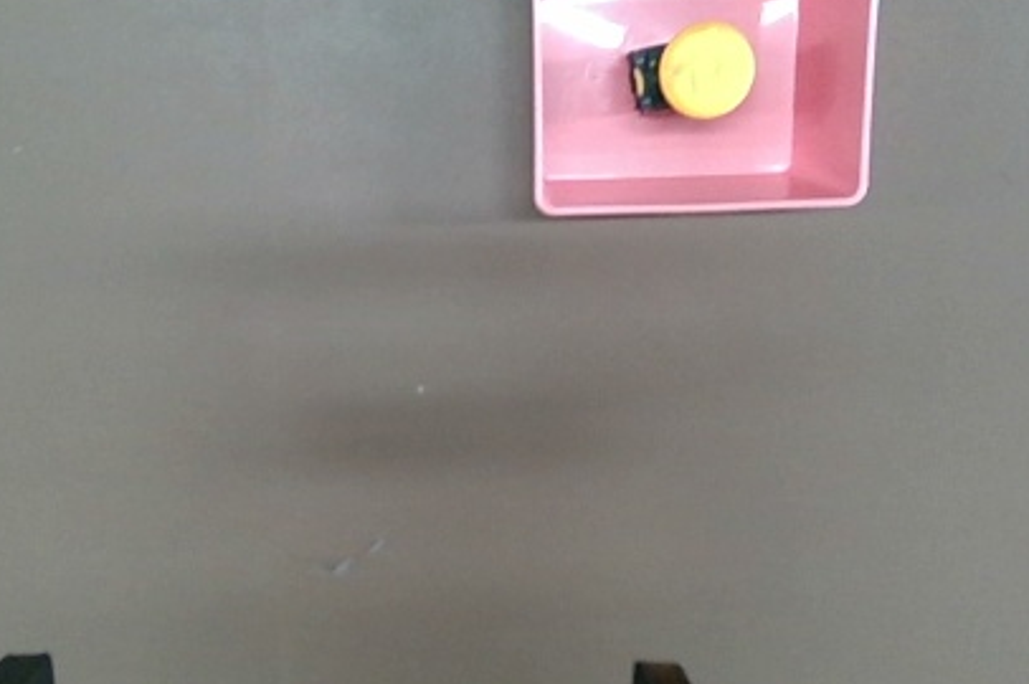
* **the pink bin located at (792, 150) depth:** 0.486 meters
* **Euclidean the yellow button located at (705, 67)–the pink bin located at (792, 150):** 0.111 meters
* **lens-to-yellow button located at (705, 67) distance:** 0.400 meters
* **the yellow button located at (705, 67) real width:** 0.038 meters
